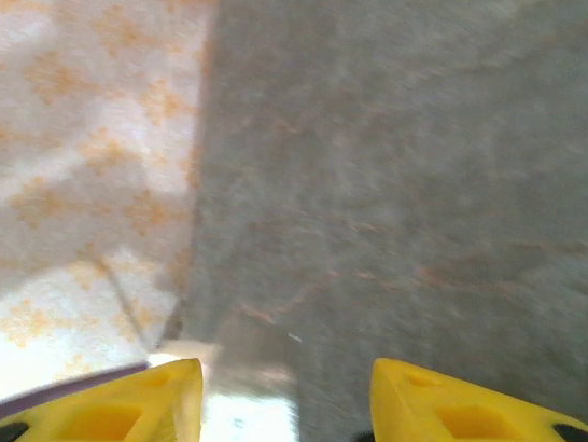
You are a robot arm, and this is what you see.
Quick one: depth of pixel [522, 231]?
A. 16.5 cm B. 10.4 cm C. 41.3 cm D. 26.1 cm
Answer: A. 16.5 cm
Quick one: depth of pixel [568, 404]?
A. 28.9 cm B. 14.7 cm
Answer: B. 14.7 cm
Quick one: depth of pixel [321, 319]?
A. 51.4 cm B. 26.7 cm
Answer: B. 26.7 cm
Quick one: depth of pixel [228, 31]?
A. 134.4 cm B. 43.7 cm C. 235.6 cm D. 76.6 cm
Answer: B. 43.7 cm
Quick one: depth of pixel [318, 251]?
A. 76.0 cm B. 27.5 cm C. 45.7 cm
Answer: B. 27.5 cm
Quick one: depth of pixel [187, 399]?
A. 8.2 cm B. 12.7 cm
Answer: A. 8.2 cm
